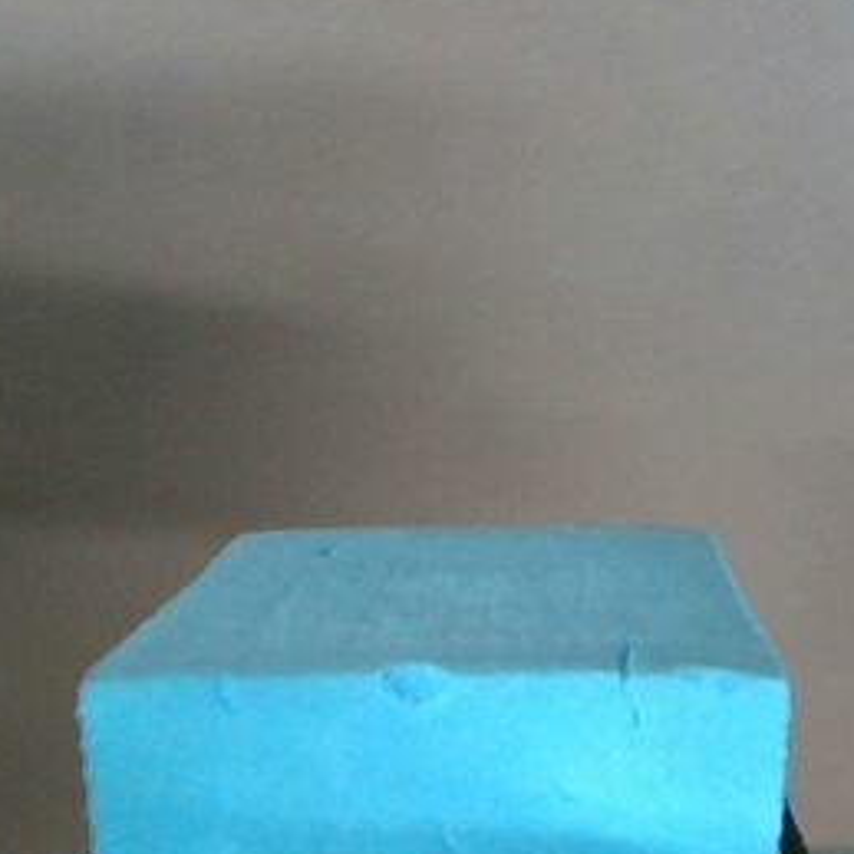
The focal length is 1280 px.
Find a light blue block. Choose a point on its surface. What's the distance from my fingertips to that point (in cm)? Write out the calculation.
Where the fingertips would meet: pixel (471, 766), depth ~ 16.4 cm
Light blue block: pixel (433, 789), depth ~ 11.0 cm
Forward = object depth - fingertip depth = 11.0 - 16.4 = -5.4 cm
Right of the fingertips ~ 0.0 cm
Down from the fingertips ~ -1.8 cm
Straight-line distance = sqrt(forward**2 + right**2 + down**2) = sqrt((-5.4)**2 + 0.0**2 + (-1.8)**2) = 5.7 cm
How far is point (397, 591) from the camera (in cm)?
13.4
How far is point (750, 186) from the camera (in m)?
0.34
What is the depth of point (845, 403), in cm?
35.1
